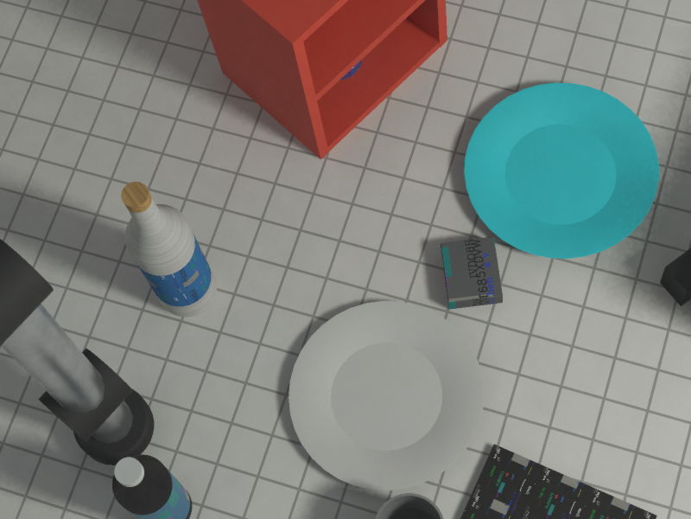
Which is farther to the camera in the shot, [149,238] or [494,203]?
[494,203]

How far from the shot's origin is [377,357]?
1.77 meters

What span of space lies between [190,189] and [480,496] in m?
0.55

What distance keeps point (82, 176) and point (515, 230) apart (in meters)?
0.58

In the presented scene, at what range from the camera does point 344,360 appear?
1.77 metres

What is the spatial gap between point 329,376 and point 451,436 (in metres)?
0.17

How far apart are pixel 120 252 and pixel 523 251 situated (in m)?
0.52

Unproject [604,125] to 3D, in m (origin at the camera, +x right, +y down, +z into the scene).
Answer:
(0.335, -0.173, 1.853)

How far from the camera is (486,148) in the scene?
1852mm

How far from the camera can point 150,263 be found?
164.5cm

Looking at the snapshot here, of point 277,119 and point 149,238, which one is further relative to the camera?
point 277,119

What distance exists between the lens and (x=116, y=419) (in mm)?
1678

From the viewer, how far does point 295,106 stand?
1.78 metres

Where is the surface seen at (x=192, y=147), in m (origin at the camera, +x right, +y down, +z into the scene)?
(-0.204, -0.149, 1.905)

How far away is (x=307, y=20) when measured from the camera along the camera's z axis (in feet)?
5.28

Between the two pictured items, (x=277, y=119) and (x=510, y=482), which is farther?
(x=277, y=119)

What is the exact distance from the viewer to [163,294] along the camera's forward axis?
5.731ft
